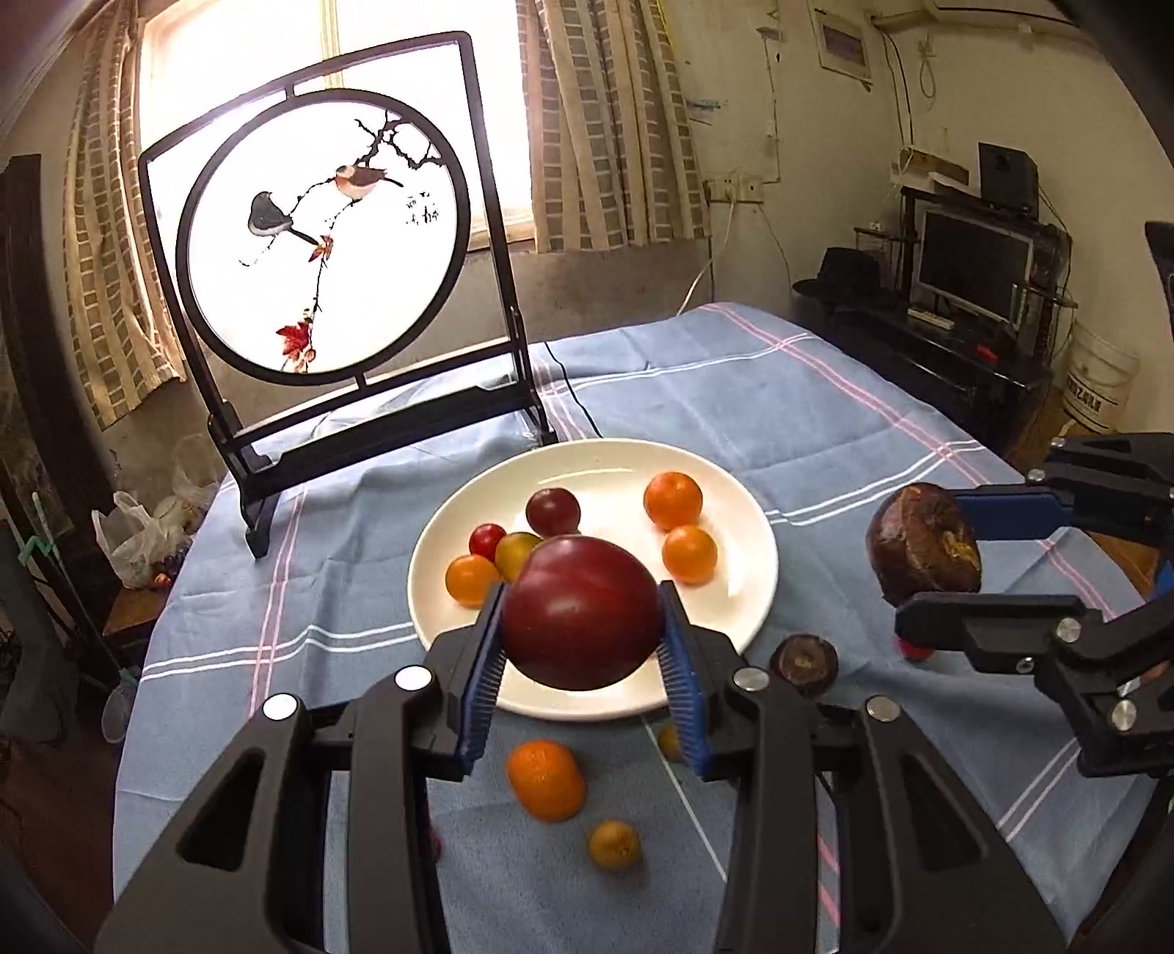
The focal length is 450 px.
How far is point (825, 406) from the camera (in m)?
0.463
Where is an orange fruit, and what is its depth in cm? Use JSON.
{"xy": [548, 783], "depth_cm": 17.7}
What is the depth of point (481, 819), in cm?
18.8
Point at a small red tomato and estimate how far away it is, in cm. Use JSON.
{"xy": [483, 541], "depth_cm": 32.1}
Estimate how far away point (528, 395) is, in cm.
48.5
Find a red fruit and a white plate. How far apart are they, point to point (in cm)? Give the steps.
Red fruit: at (580, 614), depth ~ 9.3 cm
White plate: at (609, 475), depth ~ 39.5 cm
Offset across the image ~ 4.3 cm
Depth offset = 39.5 - 9.3 = 30.2 cm
Total distance = sqrt(offset across the image**2 + depth offset**2) = sqrt(4.3**2 + 30.2**2) = 30.5 cm
